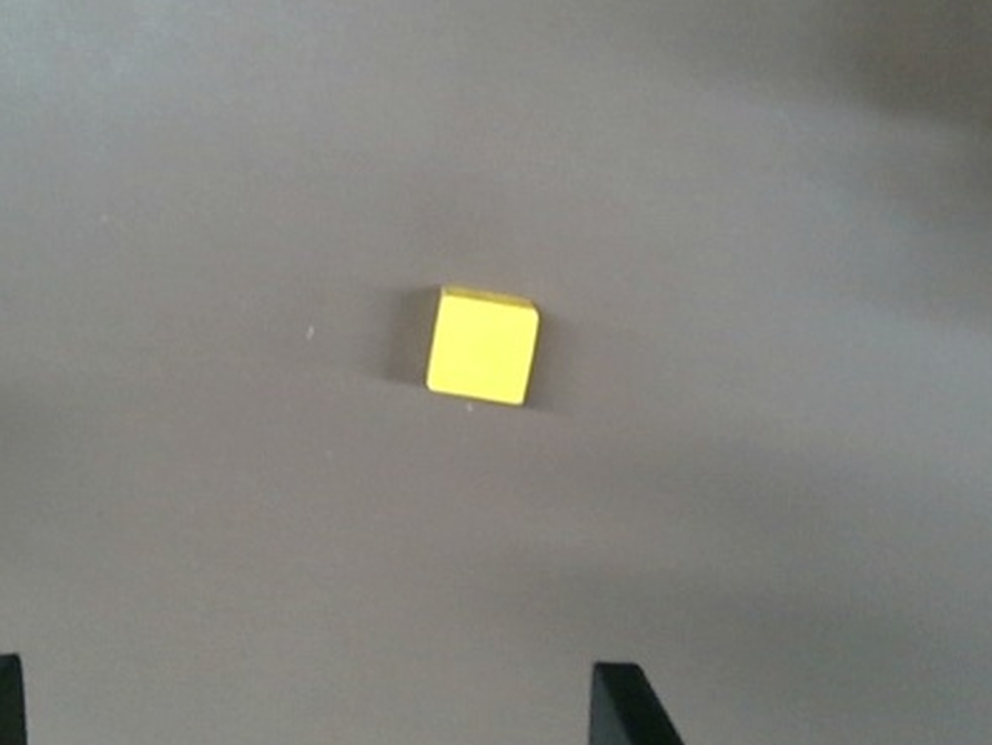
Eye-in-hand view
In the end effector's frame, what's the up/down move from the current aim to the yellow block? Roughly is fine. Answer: 12 mm up relative to the gripper axis.
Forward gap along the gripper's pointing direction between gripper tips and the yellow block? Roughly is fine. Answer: 326 mm in the pointing direction.
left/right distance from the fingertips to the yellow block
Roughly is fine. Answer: It comes to 65 mm right.
